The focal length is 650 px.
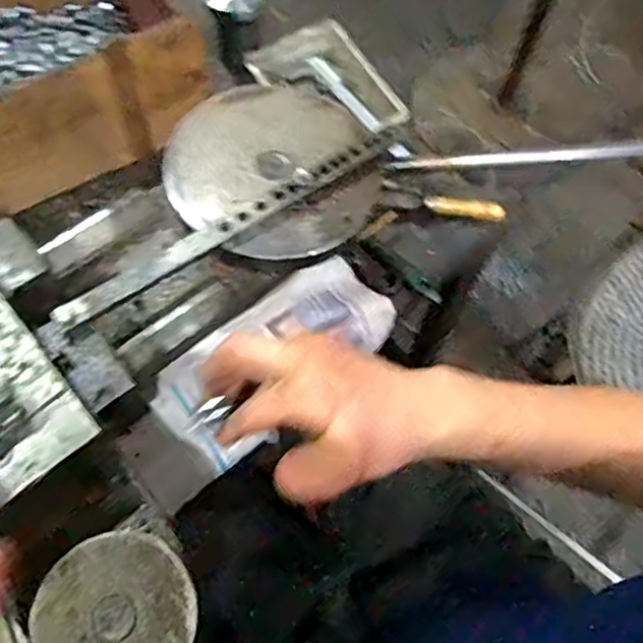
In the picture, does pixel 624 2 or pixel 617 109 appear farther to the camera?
pixel 617 109

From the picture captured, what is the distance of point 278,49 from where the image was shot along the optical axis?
804 mm

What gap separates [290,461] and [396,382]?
0.072 meters

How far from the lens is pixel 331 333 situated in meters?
0.653

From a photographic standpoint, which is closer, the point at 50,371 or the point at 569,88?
the point at 50,371

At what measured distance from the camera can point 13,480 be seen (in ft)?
1.325

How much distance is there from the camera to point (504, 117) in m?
1.876

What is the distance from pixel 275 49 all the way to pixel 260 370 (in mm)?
584

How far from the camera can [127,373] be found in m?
0.508

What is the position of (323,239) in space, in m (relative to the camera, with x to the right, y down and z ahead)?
(0.001, -0.072, 0.575)

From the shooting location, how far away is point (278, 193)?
562 millimetres

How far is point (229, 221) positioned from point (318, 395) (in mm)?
253

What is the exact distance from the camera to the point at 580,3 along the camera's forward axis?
174.5 cm

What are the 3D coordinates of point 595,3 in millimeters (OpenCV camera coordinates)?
(730, -847, 1742)

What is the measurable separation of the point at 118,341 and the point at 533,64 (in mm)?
1643

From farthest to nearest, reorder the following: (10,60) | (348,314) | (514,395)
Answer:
(10,60), (348,314), (514,395)

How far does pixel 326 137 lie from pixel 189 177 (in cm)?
12.7

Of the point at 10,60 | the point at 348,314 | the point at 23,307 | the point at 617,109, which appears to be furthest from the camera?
the point at 617,109

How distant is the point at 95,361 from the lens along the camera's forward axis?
1.653ft

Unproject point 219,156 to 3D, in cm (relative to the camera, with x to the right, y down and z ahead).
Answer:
(-9.2, -14.8, 58.6)

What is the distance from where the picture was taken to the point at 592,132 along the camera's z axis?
1.959 meters

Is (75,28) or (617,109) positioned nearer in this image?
(75,28)

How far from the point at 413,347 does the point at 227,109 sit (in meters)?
0.511
